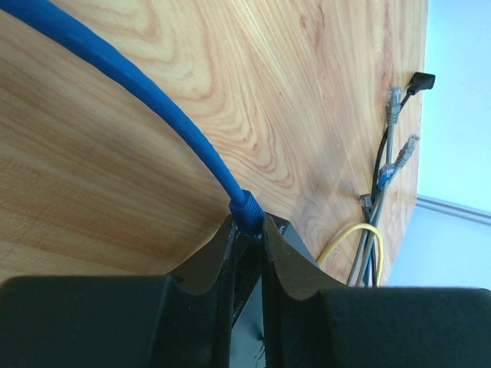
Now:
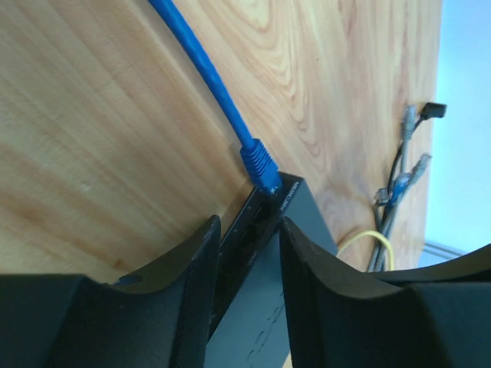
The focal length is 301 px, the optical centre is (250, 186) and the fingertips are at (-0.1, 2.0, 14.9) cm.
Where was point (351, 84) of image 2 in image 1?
[324, 97]
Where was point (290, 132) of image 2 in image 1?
[255, 181]
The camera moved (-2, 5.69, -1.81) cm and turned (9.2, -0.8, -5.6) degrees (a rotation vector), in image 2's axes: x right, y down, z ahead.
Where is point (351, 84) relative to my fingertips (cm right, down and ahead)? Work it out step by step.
Same point in image 1: (324, 97)
Lens distortion: small
With the camera's turn undone = (324, 97) rotated by (-9.2, 0.8, 5.6) degrees = (332, 155)
Shift in y = 155 - 84 = 71 px
Pixels from centre = 155 - 186 = -31 px
Depth = (focal length * move down - pixels from centre * move ahead) / shift = (301 * 5.69 - (-31) * (-1.81)) / 71 = (1712.69 - 56.11) / 71 = 1656.58 / 71 = 23.3 cm
Right of the camera = (x - centre x) * depth / focal length = (351 - 250) * 23.3 / 301 = 7.8 cm
Down from the camera = (y - centre y) * depth / focal length = (84 - 186) * 23.3 / 301 = -7.9 cm
From the fingertips = (right, down, depth) - fingertips = (7.8, -7.9, 23.3) - (-0.1, 2.0, 14.9) = (7.9, -9.9, 8.4) cm
Between the fingers? no
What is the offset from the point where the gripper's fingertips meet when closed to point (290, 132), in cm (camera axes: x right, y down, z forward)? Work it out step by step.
Same point in image 1: (255, 181)
Lens distortion: small
With the camera's turn undone = (255, 181) rotated by (-9.2, 0.8, 5.6) degrees = (257, 230)
Shift in y = 230 - 132 = 98 px
Pixels from centre = 230 - 186 = 44 px
Depth = (focal length * move down - pixels from centre * move ahead) / shift = (301 * 5.69 - 44 * (-1.81)) / 98 = (1712.69 - (-79.64)) / 98 = 1792.33 / 98 = 18.3 cm
Right of the camera = (x - centre x) * depth / focal length = (290 - 250) * 18.3 / 301 = 2.4 cm
Down from the camera = (y - centre y) * depth / focal length = (132 - 186) * 18.3 / 301 = -3.3 cm
From the fingertips = (right, down, depth) - fingertips = (2.4, -3.3, 18.3) - (-0.1, 2.0, 14.9) = (2.5, -5.3, 3.4) cm
Between the fingers? no
